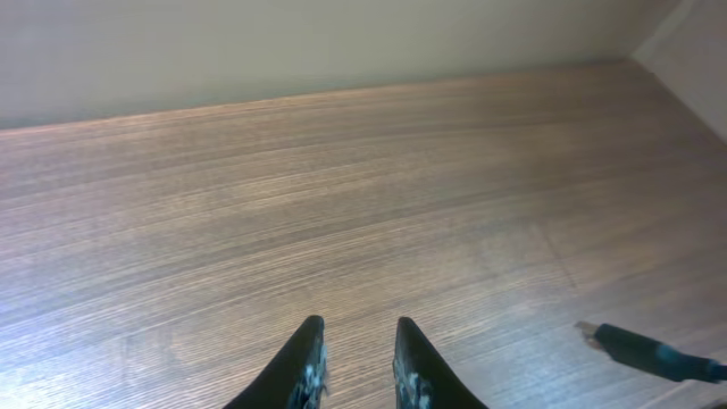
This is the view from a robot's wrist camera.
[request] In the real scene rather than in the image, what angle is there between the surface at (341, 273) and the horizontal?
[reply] 0°
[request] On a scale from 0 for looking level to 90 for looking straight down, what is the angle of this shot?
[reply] 56°
